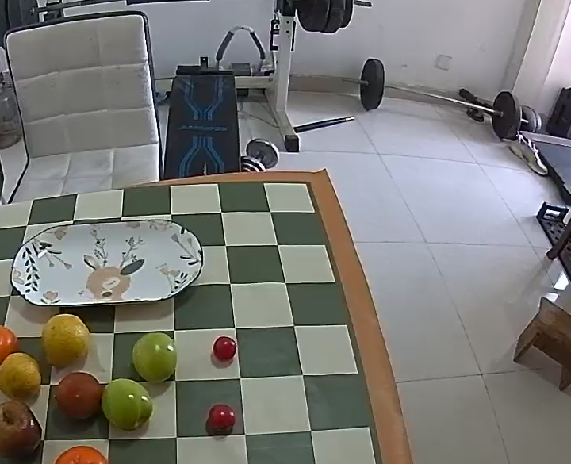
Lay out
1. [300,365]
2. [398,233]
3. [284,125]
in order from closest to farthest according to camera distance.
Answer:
[300,365] → [398,233] → [284,125]

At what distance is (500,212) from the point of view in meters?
2.19

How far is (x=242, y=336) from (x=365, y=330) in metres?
0.17

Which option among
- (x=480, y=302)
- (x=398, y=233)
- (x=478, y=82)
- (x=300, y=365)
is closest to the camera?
(x=300, y=365)

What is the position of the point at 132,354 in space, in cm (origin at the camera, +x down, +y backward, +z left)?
(14.2, -53.7, 17.7)

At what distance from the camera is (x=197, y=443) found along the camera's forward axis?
0.50m

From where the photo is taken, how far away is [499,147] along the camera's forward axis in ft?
8.70

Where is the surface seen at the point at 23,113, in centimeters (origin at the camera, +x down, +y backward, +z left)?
(-38.0, -124.4, 71.6)

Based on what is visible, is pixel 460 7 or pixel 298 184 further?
pixel 460 7

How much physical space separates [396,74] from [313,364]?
8.161 ft

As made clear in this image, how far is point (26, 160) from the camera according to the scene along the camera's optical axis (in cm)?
134.3

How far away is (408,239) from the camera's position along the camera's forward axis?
1.90 meters

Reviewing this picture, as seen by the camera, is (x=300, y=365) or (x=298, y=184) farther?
(x=298, y=184)

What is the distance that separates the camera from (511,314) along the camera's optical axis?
1724mm

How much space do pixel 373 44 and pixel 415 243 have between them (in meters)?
1.28

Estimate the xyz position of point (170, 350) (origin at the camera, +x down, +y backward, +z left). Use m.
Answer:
(0.137, -0.542, 0.133)

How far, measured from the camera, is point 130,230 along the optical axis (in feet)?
2.31

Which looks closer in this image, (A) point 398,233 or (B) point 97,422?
(B) point 97,422

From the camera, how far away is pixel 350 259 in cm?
74.7

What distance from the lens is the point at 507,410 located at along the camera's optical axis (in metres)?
1.42

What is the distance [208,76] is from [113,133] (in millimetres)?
975

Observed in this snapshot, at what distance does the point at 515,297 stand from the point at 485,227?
0.39 meters

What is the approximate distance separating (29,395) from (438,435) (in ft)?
3.92
